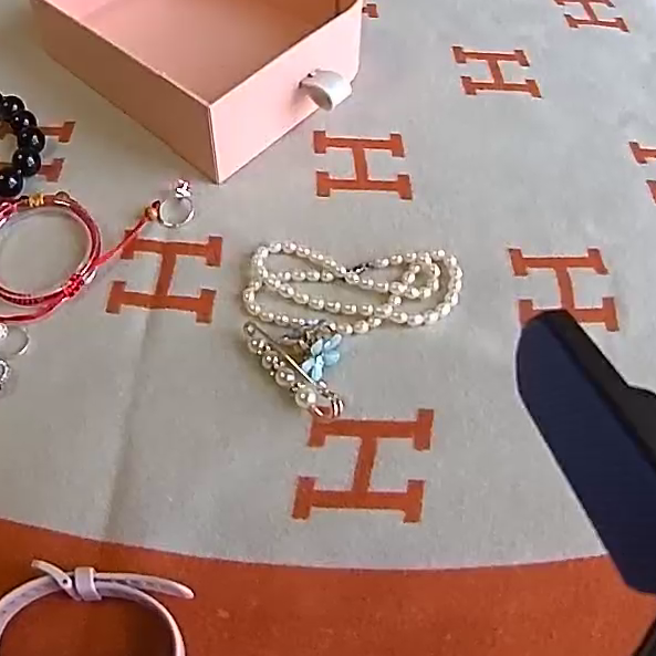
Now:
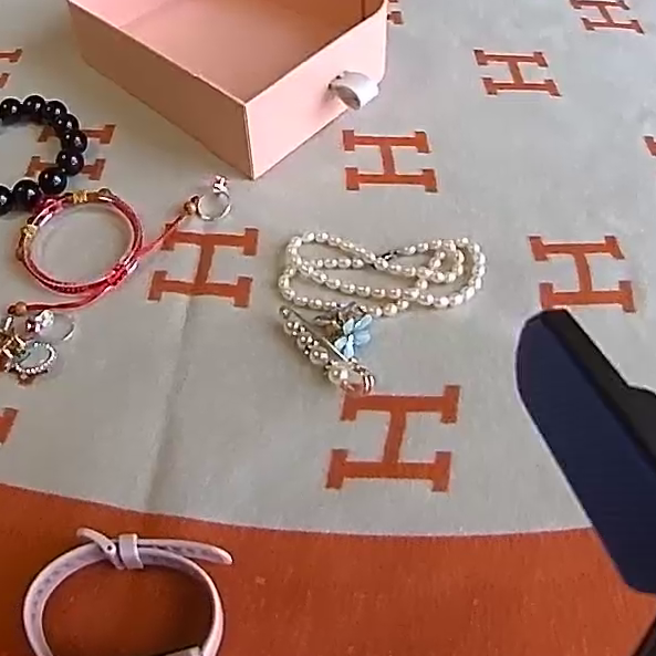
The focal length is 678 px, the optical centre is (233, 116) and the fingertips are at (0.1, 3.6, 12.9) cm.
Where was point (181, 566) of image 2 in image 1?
[140, 600]
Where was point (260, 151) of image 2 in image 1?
[225, 153]
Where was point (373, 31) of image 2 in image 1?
[347, 26]
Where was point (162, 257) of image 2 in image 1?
[121, 266]
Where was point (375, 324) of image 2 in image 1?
[345, 343]
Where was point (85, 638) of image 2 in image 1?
out of view
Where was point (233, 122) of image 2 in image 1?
[197, 122]
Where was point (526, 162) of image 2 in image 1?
[504, 167]
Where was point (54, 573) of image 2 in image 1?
[9, 605]
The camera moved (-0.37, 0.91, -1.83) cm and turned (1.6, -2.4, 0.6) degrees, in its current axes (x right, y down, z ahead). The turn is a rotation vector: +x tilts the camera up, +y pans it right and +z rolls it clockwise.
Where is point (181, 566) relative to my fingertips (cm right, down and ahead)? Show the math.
Same point in image 1: (140, 600)
Lens distortion: too large to triangulate
Estimated depth ≈ 19.5 cm
Right of the camera ≈ -1.8 cm
Down from the camera ≈ 15.4 cm
From the fingertips = (right, down, depth) − fingertips = (-1.8, 15.4, 19.5) − (0.1, 3.6, 12.9) = (-1.9, 11.8, 6.6) cm
Between the fingers? no
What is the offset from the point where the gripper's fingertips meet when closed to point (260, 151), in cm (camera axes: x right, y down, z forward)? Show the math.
Same point in image 1: (225, 153)
Lens distortion: small
With the camera's turn undone = (225, 153) rotated by (-1.6, 2.4, -0.6) degrees = (254, 172)
Disparity in y = 172 − 151 = 21 px
Pixels from centre = 172 − 116 = 56 px
Depth = (focal length × move down − pixels from centre × move ahead) ÷ disparity = (678 × 0.91 − 56 × (-1.83)) ÷ 21 = (616.98 − (-102.48)) ÷ 21 = 719.46 ÷ 21 = 34.3 cm
Right of the camera = (x − centre x) × depth ÷ focal length = (260 − 233) × 34.3 ÷ 678 = 1.4 cm
Down from the camera = (y − centre y) × depth ÷ focal length = (151 − 116) × 34.3 ÷ 678 = 1.8 cm
From the fingertips = (right, down, depth) − fingertips = (1.4, 1.8, 34.3) − (0.1, 3.6, 12.9) = (1.3, -1.8, 21.4) cm
Between the fingers? no
